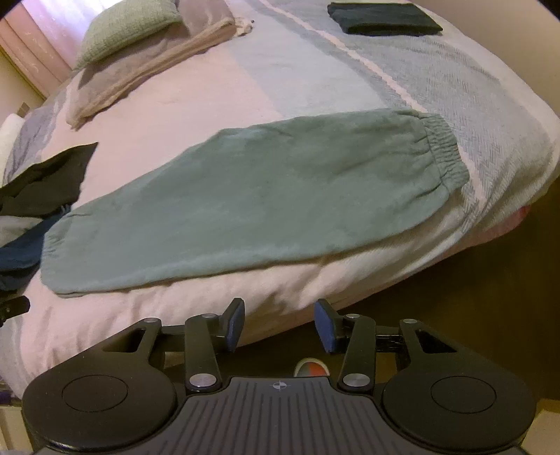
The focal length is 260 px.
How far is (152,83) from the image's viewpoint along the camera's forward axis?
63.4 centimetres

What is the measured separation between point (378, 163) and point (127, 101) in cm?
74.8

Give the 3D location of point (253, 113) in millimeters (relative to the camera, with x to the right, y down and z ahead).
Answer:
(-47, -248, 470)

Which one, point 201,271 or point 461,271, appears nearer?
point 201,271

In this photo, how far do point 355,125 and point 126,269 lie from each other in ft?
1.34

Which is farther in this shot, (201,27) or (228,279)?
(201,27)

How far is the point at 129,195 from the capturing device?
0.43 m

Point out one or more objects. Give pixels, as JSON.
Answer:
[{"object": "folded black garment", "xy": [383, 19]}, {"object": "green pillow", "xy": [129, 26]}]

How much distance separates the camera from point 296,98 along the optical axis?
1.509 feet

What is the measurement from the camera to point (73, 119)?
0.62 meters

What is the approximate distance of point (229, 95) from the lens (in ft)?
1.70

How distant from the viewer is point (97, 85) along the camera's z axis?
1.939 feet

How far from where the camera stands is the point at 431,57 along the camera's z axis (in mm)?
432

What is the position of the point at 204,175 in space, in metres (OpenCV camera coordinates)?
(-0.115, -0.103, 0.395)

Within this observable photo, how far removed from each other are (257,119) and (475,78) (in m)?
0.52

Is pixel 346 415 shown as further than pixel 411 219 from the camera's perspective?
No

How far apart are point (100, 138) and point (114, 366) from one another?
2.611 ft

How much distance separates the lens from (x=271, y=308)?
366 mm
